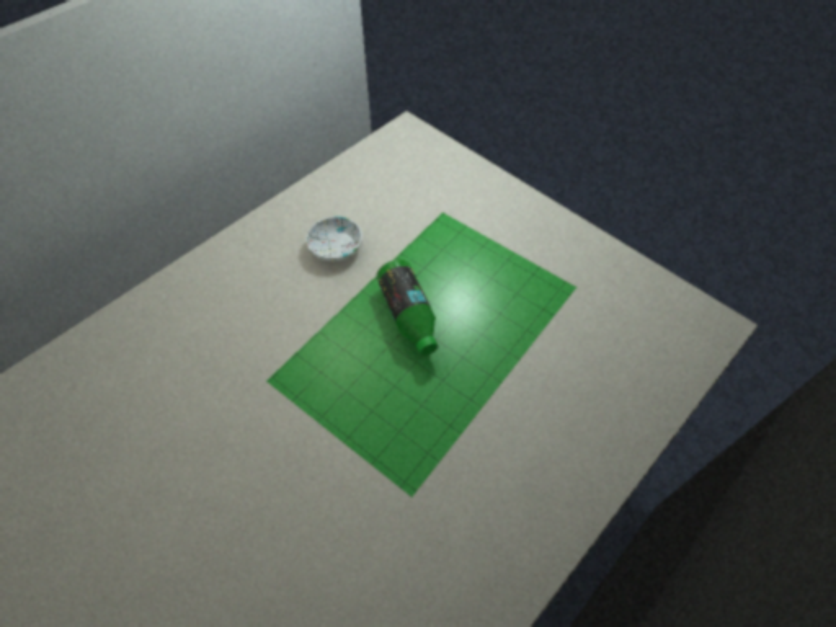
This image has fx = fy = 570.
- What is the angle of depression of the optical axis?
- around 56°
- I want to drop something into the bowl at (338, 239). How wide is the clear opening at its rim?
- around 0.089 m
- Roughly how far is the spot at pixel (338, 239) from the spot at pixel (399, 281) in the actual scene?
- around 0.181 m
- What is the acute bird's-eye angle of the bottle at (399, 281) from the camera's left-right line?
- around 69°
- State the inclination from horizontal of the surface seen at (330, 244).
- around 1°
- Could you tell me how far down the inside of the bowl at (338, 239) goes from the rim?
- around 0.022 m
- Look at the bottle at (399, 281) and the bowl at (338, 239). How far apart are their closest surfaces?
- around 0.068 m
